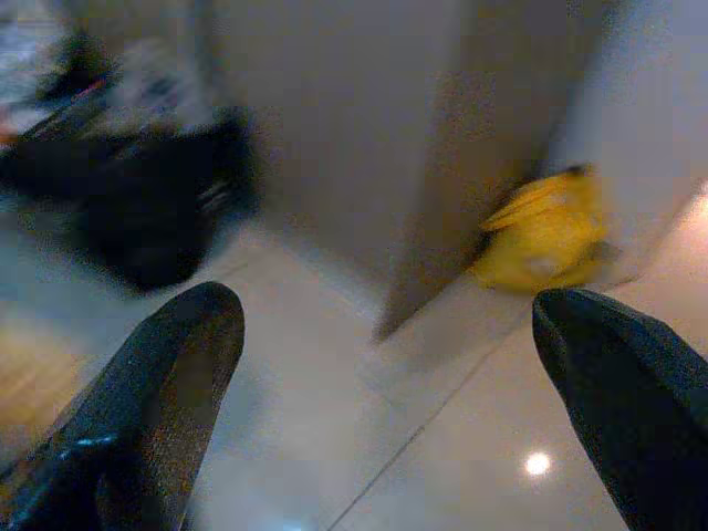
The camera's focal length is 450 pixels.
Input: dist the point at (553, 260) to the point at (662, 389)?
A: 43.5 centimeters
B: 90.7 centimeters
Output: B
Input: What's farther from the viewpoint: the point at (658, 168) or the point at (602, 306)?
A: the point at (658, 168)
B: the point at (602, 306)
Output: A
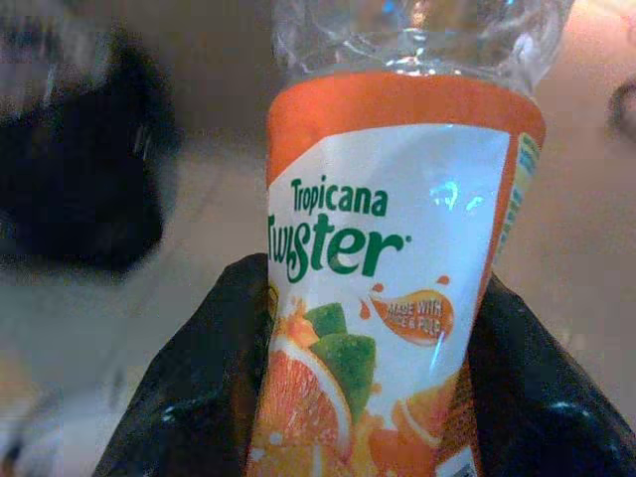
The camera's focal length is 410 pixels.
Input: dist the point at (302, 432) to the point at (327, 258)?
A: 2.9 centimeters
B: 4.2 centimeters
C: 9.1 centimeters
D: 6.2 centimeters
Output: A
